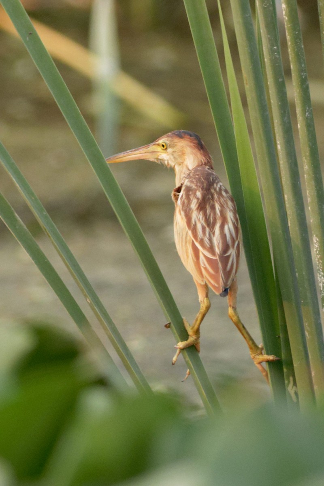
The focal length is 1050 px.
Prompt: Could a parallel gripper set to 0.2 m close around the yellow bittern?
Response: Yes

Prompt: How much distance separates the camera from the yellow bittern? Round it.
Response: 1.21 m

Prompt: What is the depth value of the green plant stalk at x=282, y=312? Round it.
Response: 1.06 m

